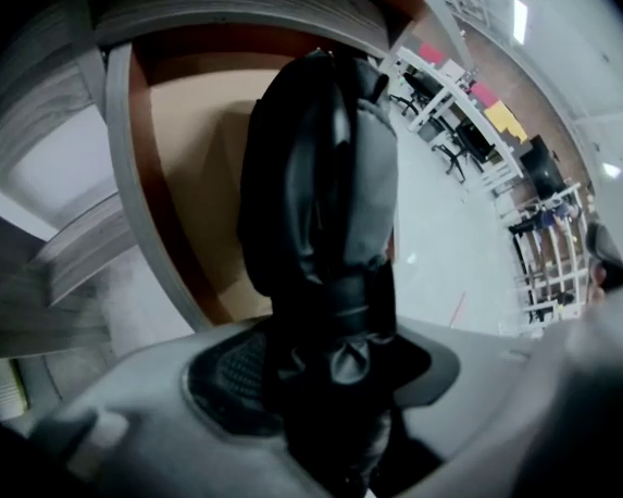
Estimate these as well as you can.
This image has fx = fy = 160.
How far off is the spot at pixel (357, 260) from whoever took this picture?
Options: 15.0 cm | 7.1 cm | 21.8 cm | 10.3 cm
7.1 cm

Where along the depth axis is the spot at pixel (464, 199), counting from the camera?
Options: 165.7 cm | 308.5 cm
165.7 cm

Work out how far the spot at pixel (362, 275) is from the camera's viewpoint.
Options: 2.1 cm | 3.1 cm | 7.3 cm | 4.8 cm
7.3 cm

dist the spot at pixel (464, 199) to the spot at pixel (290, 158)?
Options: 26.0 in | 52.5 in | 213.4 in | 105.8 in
105.8 in

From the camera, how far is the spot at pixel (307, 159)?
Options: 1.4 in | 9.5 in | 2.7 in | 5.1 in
2.7 in

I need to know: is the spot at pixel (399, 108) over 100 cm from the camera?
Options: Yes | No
Yes

